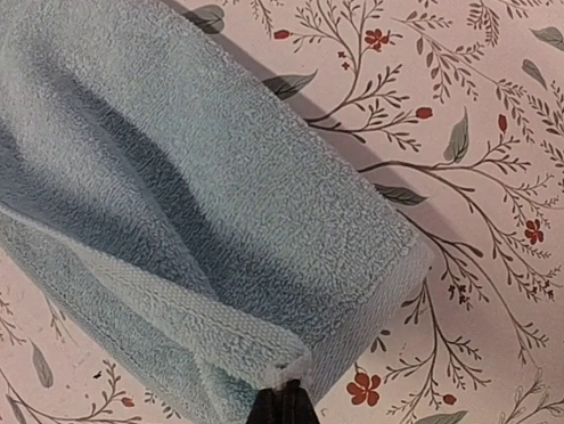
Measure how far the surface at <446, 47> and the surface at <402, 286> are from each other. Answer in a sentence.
The distance from the surface at <446, 47> to the surface at <402, 286> is 13.4 cm.
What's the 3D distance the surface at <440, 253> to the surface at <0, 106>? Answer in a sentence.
The real-world distance between the surface at <440, 253> and the surface at <0, 106> is approximately 24.7 cm.
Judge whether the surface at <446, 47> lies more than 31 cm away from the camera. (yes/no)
no
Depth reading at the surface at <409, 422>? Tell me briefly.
The camera depth at the surface at <409, 422> is 17.5 cm.
